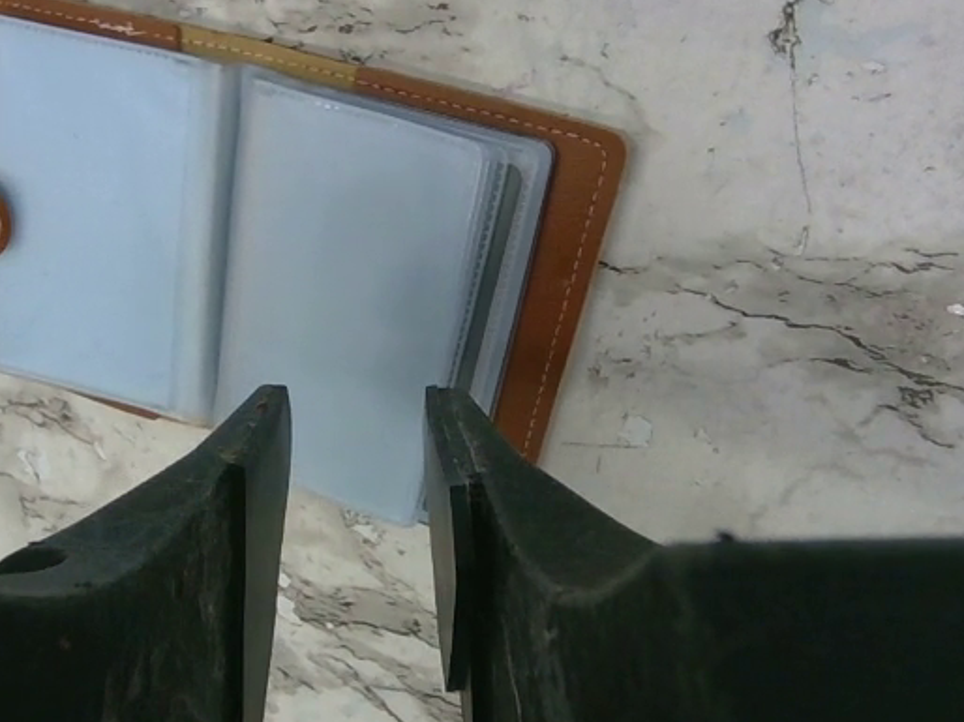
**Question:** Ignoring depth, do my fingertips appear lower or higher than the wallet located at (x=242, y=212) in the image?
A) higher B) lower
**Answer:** B)

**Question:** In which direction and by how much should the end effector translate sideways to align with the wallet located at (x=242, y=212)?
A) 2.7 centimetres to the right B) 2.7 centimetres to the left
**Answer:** B)

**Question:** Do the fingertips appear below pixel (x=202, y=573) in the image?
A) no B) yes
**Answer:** A)

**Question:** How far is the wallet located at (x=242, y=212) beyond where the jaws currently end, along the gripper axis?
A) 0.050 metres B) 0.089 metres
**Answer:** A)

